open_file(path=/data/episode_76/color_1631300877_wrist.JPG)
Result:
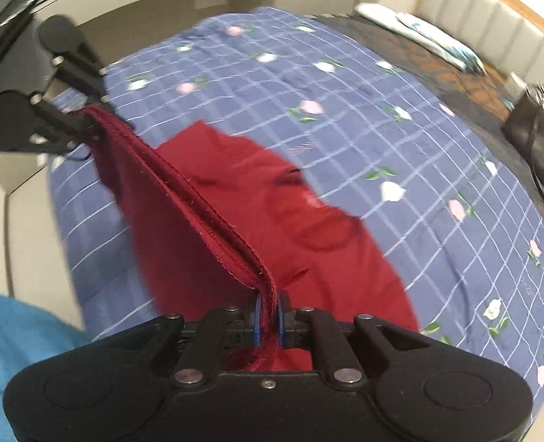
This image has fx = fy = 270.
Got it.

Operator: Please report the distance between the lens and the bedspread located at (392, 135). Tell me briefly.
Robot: It's about 53.4 cm away.
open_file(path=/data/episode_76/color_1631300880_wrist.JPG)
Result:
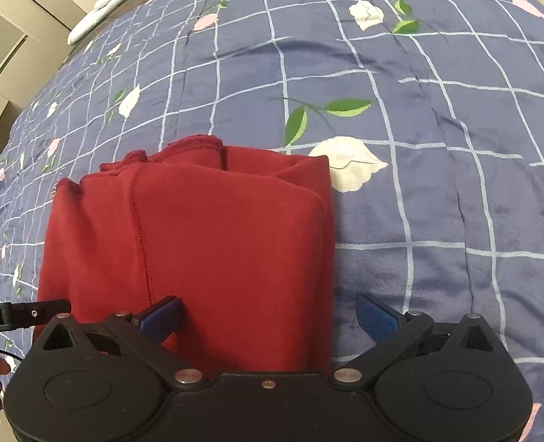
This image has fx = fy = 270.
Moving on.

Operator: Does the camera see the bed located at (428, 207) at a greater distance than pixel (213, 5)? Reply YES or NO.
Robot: NO.
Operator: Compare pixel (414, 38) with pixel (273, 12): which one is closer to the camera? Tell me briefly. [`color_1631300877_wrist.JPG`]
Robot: pixel (273, 12)
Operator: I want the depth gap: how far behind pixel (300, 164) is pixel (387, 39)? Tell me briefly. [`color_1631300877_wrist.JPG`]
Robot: About 43.3 cm further away.
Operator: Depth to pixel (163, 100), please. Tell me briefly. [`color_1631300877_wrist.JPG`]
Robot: About 57.9 cm from the camera.
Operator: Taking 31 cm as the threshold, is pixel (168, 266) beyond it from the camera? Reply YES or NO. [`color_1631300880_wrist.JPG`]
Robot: NO.
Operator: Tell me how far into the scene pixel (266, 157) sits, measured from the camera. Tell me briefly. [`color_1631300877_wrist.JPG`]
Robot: Depth: 47.1 cm.
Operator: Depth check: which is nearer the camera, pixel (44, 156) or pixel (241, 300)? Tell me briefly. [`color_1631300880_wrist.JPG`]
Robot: Pixel (241, 300) is nearer the lens.
